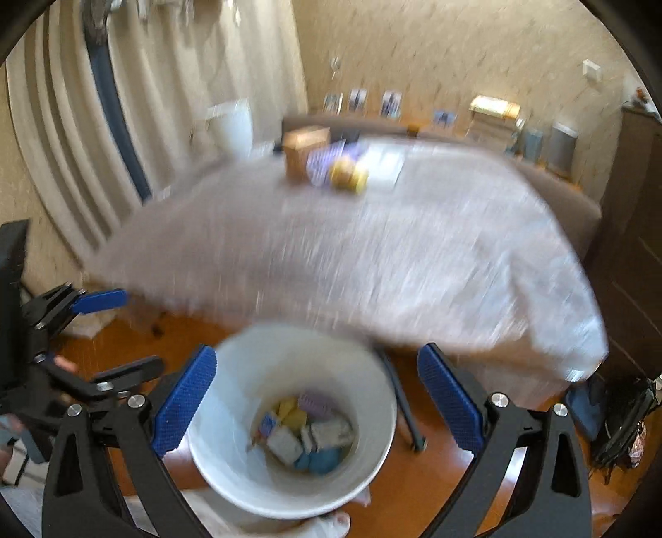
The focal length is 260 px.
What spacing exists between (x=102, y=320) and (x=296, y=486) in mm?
1204

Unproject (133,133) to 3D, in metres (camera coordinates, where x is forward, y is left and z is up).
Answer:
(0.888, 0.956, 0.746)

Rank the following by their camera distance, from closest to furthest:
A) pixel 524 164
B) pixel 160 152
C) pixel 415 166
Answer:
1. pixel 415 166
2. pixel 524 164
3. pixel 160 152

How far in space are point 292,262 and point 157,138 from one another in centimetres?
135.3

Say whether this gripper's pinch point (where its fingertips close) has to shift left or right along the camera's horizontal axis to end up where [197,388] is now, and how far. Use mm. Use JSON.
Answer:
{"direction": "left", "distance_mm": 51}

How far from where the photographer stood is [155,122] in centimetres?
93.7

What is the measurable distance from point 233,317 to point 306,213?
0.471ft

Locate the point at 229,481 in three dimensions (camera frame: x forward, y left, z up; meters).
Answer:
(0.226, 0.112, -0.250)

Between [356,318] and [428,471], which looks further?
[428,471]

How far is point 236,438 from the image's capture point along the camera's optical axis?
34.8 centimetres

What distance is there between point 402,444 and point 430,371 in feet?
1.556

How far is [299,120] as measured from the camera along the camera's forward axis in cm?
143.3

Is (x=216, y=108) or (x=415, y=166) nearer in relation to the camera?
(x=415, y=166)

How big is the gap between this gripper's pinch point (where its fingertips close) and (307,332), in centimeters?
25.8

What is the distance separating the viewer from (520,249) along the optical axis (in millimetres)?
199

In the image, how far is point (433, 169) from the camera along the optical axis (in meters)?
0.337

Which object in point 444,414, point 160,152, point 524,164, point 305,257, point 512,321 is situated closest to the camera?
point 444,414

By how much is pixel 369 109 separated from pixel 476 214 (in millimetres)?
1398

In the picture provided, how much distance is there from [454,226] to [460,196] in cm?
7.6

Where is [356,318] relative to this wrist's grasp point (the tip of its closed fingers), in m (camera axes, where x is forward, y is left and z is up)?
(0.050, -0.025, 0.008)

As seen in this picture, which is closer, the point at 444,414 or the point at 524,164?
the point at 444,414

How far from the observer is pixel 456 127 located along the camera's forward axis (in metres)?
1.000

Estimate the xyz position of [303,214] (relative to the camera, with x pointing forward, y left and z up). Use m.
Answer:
(0.281, 0.018, 0.072)

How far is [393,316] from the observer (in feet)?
0.577

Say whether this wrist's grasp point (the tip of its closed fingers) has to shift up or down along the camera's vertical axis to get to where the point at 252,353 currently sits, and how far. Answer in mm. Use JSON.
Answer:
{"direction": "down", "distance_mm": 82}

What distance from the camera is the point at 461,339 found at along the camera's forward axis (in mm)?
154

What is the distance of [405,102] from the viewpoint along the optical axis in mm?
1134
